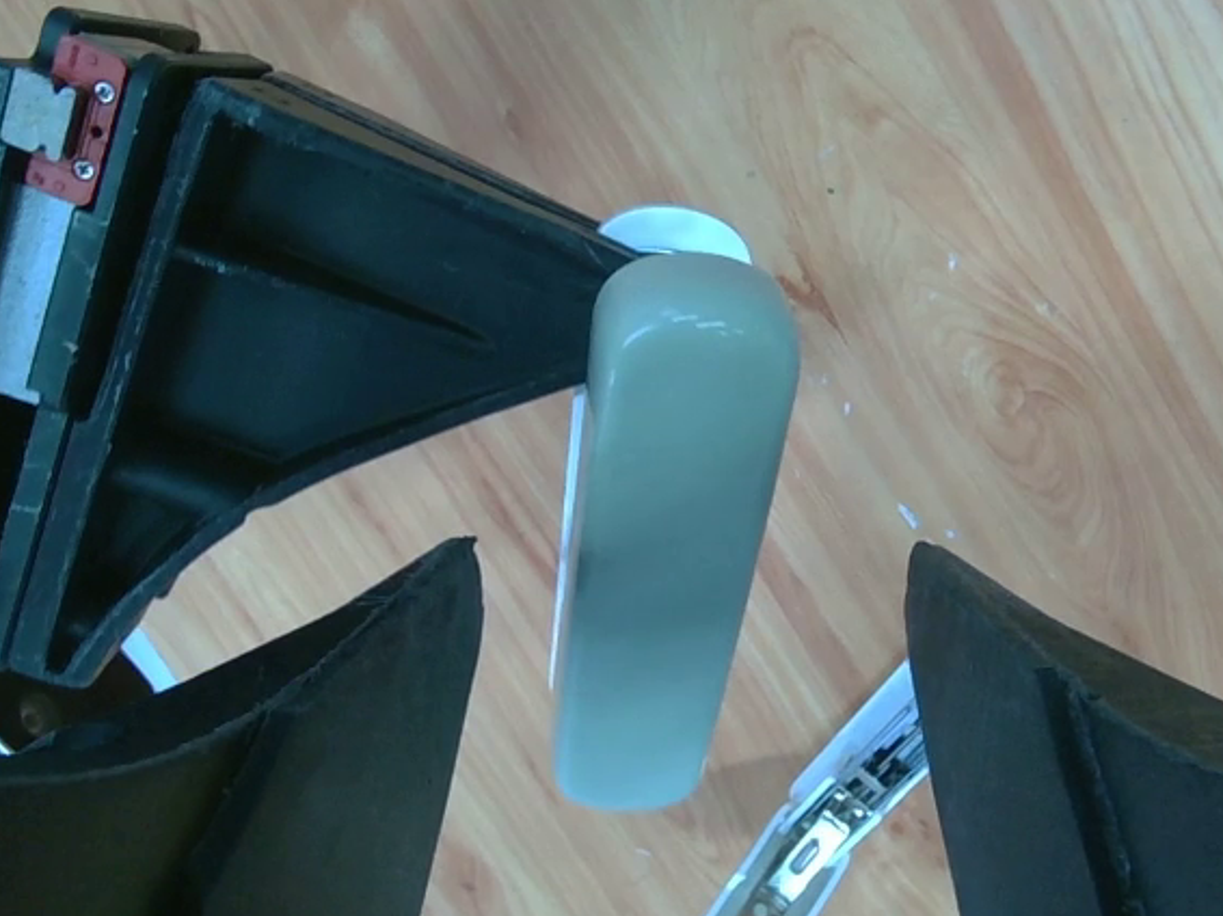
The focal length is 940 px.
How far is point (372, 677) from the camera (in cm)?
9.6
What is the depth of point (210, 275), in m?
0.133
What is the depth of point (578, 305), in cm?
14.9
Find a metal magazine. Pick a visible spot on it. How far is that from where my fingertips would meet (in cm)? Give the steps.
Where the fingertips would meet: pixel (693, 561), depth ≈ 14.9 cm
Metal magazine: pixel (828, 843), depth ≈ 30.4 cm
Ahead = object depth − fingertip depth = 30.4 − 14.9 = 15.5 cm
Right of the fingertips ≈ 4.3 cm
Down from the fingertips ≈ 11.0 cm
Total distance = √(ahead² + right² + down²) = √(15.5² + 4.3² + 11.0²) = 19.5 cm
